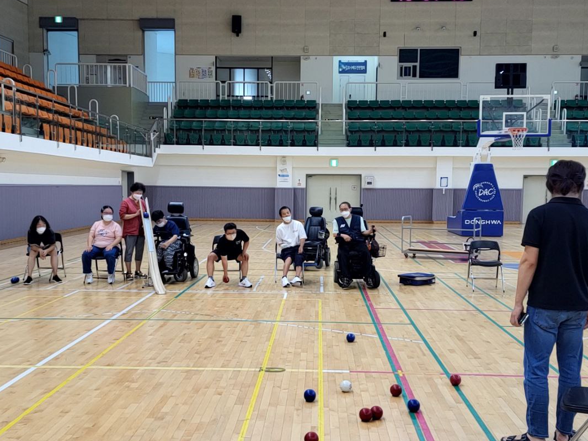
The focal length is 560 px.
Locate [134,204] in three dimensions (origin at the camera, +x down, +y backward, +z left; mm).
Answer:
(-288, -10030, 2848)

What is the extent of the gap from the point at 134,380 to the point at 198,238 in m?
13.0

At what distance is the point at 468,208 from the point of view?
19149 millimetres

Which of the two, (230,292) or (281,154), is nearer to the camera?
(230,292)

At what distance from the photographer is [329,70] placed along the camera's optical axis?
28.3 metres

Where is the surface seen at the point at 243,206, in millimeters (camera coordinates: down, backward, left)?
(-624, -26146, 2348)

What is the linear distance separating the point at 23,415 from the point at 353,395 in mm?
2692

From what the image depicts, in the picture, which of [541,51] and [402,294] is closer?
[402,294]

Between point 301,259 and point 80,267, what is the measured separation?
16.6 ft

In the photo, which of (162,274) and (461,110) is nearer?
(162,274)

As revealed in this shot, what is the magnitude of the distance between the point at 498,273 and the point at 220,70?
21.6 metres

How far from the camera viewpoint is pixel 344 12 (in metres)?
27.8

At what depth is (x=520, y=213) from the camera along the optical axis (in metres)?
25.6

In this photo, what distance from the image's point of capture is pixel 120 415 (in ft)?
14.5

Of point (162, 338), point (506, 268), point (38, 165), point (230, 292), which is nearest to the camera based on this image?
point (162, 338)

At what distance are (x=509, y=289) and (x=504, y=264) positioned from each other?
10.7 feet

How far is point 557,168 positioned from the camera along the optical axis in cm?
357

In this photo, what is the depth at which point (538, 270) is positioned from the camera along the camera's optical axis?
356 centimetres

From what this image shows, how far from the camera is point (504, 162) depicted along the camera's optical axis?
2535cm

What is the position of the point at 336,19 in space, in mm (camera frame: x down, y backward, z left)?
(-9896, -27821, -2078)

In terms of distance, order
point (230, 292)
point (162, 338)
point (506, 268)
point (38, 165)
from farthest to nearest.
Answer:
point (38, 165)
point (506, 268)
point (230, 292)
point (162, 338)

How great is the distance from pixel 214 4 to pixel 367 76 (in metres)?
8.40

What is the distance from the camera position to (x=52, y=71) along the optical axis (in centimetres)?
2370
